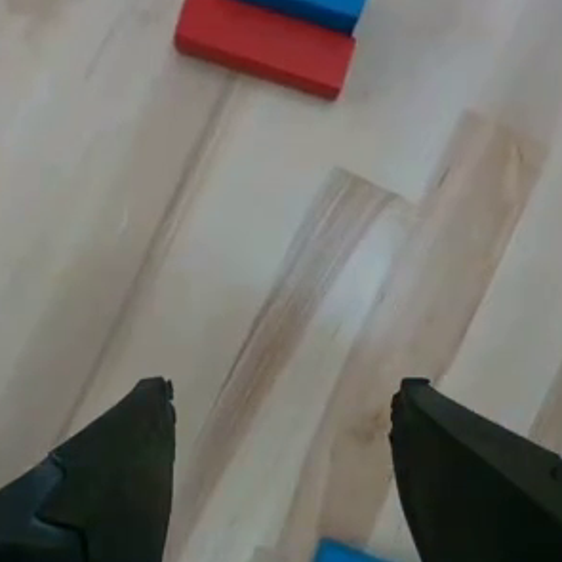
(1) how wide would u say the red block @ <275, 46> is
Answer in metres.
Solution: 0.026
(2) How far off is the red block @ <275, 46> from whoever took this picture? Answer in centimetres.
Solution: 26.0
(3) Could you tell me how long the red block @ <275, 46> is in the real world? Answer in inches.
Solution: 2.9
